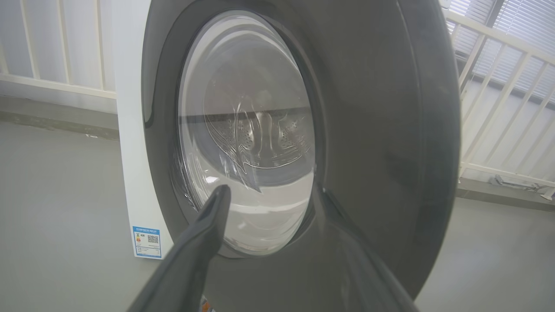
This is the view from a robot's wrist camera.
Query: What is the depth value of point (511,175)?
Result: Approx. 166.7 cm
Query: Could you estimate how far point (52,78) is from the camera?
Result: Approx. 116.6 cm
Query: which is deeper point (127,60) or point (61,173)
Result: Point (61,173)
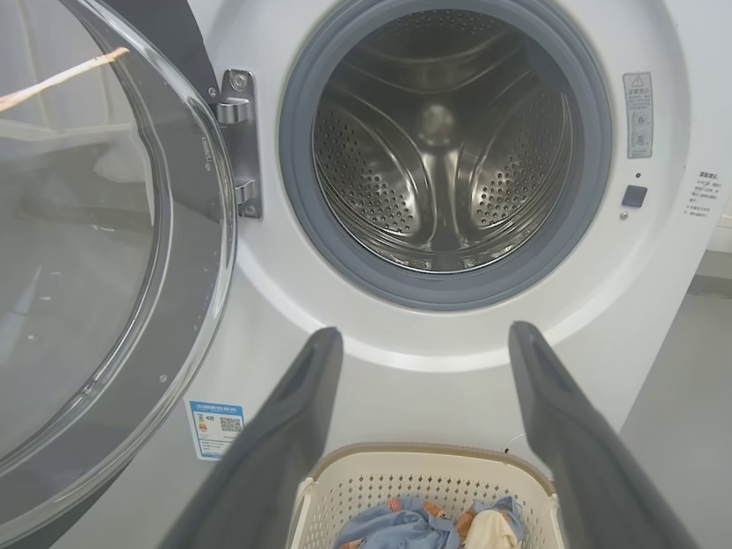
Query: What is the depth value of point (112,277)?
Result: Approx. 32.9 cm
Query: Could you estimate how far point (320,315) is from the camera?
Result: Approx. 52.4 cm
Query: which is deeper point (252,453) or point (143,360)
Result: Point (143,360)
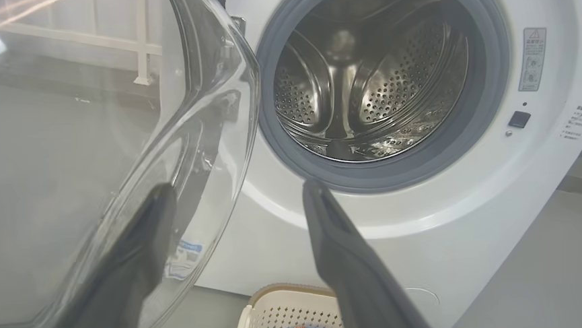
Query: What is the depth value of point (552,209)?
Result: Approx. 126.9 cm
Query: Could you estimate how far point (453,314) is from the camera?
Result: Approx. 66.7 cm
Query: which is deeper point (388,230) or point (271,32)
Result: Point (388,230)
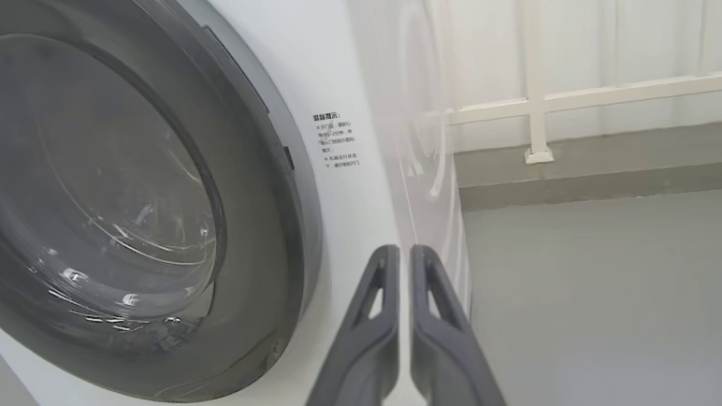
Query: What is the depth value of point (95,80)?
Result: Approx. 42.5 cm
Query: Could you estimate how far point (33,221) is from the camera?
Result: Approx. 54.7 cm
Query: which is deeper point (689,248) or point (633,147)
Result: Point (633,147)
